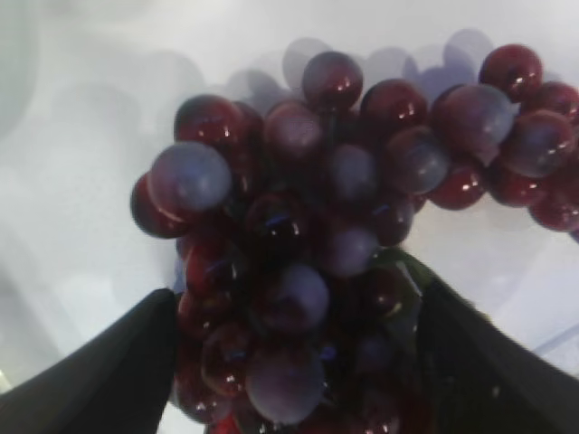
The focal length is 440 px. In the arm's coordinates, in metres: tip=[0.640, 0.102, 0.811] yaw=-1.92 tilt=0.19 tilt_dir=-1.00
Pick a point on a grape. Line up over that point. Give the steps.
Grape: at (511, 68)
Where the gripper would land: (297, 319)
Gap right in the picture ≈ 0.065 m
Gap up in the picture ≈ 0.067 m
Picture right, in the arm's axes = (cos(yaw), sin(yaw)) = (cos(-1.92), sin(-1.92)) = (-0.342, -0.940)
Picture up, in the arm's axes = (-sin(yaw), cos(yaw)) = (0.940, -0.342)
Move = gap right × picture right + gap up × picture up = 0.065 × (-0.342, -0.940) + 0.067 × (0.940, -0.342) = (0.041, -0.084) m
New position = tip + move = (0.640, 0.102) + (0.041, -0.084) = (0.681, 0.018) m
Distance to move = √(0.041² + (-0.084)²) = 0.093 m
Lined up before moving (within 0.02 m)? 0.093 ≥ 0.02, so no
